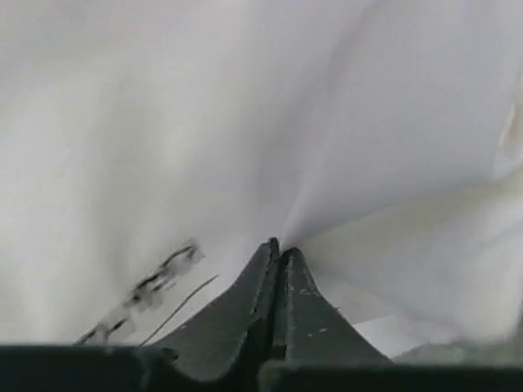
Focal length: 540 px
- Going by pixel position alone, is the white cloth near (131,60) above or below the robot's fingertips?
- Above
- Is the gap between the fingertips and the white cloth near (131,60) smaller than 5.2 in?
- Yes
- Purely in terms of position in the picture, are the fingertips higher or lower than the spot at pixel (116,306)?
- Higher
